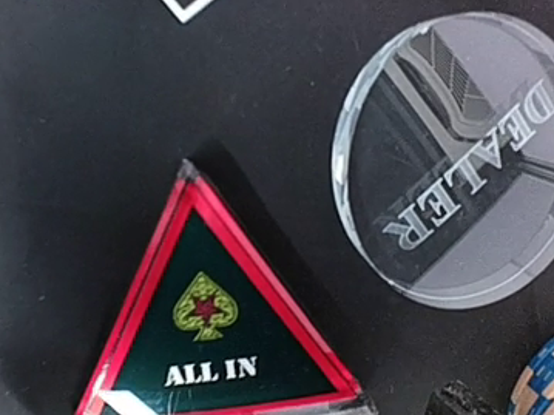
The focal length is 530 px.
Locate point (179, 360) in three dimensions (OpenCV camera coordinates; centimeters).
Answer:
(-1.9, 3.2, 10.5)

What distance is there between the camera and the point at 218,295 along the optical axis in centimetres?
10.1

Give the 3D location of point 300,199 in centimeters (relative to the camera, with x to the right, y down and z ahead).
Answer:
(0.4, -0.1, 10.2)

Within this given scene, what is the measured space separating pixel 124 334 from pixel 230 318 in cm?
2.2

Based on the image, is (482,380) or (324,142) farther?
(482,380)

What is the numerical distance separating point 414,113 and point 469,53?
0.056 feet

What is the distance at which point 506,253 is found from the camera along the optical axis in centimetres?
10.9

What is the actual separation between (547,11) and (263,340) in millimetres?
94

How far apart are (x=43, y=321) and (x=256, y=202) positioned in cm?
5.0

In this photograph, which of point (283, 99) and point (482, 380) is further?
point (482, 380)

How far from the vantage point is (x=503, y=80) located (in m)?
0.099

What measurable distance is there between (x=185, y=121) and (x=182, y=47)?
0.045ft

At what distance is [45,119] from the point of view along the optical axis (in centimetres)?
8.9

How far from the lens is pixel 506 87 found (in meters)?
0.100

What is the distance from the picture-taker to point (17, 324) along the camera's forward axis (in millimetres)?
99

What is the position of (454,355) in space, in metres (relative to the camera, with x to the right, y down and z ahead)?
(0.043, 0.036, 0.119)

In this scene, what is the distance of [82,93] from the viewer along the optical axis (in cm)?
8.9

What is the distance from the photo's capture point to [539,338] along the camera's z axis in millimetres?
123

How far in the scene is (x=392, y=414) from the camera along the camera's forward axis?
4.74 inches

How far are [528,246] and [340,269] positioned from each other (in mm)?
44
